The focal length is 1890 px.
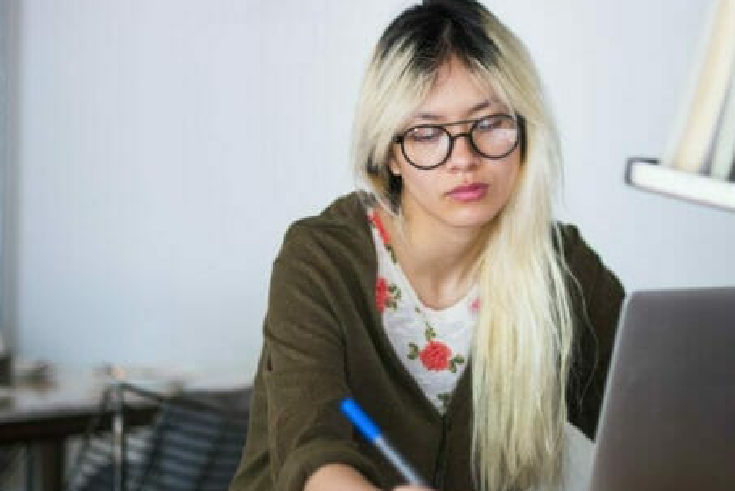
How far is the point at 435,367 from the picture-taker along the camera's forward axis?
2456 mm

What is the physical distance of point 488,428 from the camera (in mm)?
2406

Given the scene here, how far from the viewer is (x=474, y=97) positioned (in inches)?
93.4

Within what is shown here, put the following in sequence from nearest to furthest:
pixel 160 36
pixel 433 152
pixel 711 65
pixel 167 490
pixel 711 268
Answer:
pixel 711 65, pixel 433 152, pixel 167 490, pixel 711 268, pixel 160 36

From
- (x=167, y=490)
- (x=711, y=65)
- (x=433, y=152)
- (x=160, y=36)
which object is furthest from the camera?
(x=160, y=36)

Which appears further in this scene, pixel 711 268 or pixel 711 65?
pixel 711 268

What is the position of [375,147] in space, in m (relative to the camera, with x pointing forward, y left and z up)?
(2.40, -0.01, 0.12)

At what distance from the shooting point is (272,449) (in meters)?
2.13

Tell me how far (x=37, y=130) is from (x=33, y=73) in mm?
203

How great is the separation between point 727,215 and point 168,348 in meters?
2.10

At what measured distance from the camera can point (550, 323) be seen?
2418 millimetres

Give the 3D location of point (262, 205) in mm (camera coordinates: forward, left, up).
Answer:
(6367, 348, 133)

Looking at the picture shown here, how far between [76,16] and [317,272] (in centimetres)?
464

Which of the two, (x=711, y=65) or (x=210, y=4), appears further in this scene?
(x=210, y=4)

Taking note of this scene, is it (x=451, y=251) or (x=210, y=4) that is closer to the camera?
(x=451, y=251)

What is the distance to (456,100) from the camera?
7.77 ft

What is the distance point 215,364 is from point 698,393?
4.70 metres

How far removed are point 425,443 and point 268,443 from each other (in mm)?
210

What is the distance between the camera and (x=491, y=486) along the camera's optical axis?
2.42 metres

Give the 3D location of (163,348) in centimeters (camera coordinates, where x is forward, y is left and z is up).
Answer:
(660, 69, -35)

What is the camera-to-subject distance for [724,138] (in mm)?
1610

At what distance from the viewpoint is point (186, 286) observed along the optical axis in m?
6.56

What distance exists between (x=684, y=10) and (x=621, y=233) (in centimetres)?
70
